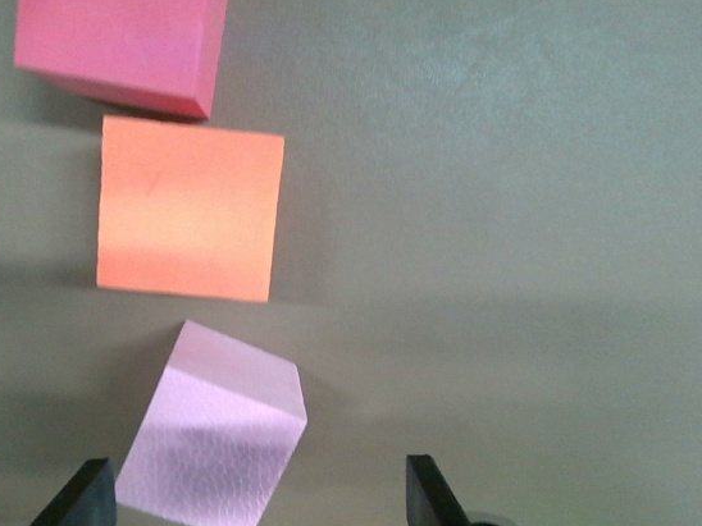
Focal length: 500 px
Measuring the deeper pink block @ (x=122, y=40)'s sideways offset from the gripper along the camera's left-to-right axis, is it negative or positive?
negative
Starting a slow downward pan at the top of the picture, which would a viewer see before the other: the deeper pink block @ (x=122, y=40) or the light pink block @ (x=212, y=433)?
the deeper pink block
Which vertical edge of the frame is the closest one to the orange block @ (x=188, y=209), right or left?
left
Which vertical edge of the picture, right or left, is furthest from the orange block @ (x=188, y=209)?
right
